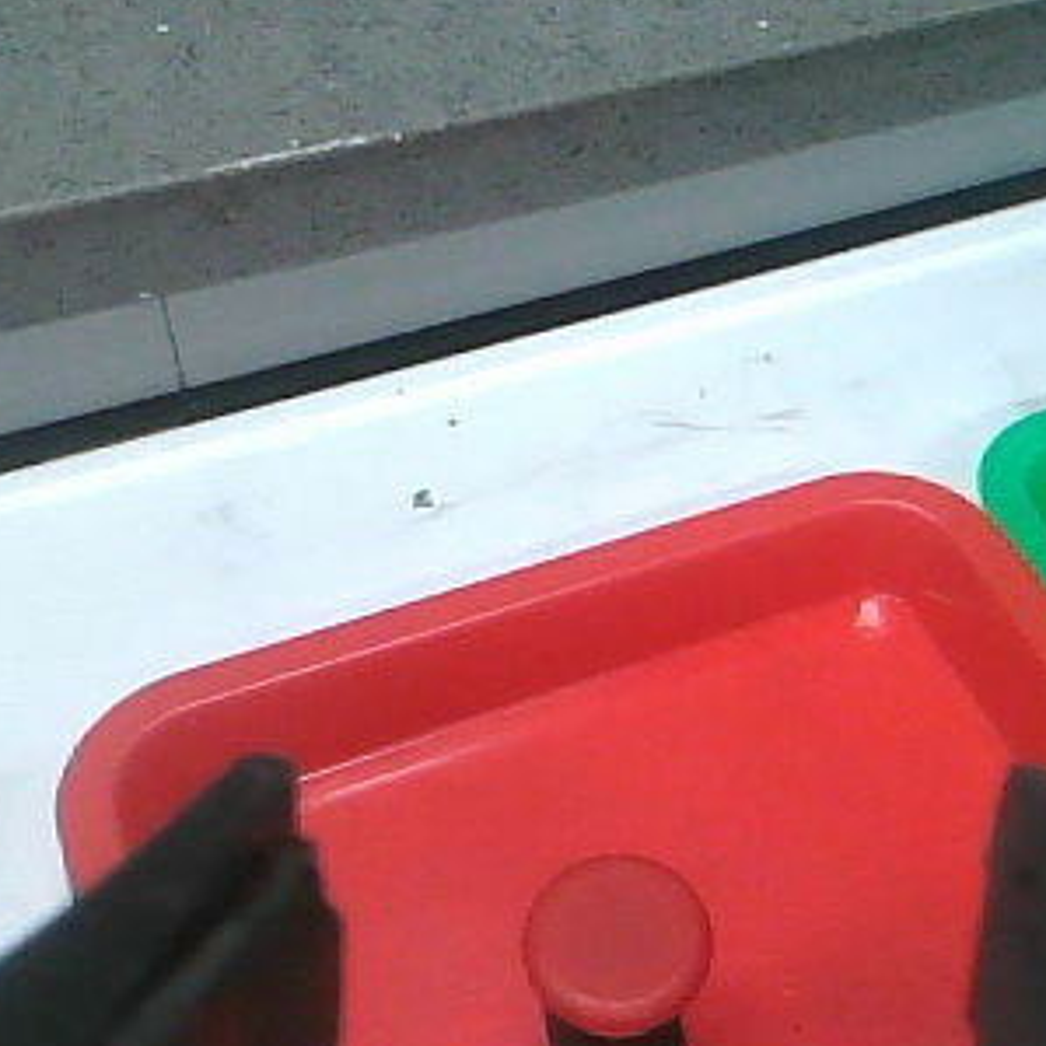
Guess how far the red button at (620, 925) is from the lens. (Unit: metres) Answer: 0.345 m.
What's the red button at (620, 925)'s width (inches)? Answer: 1.5 in.
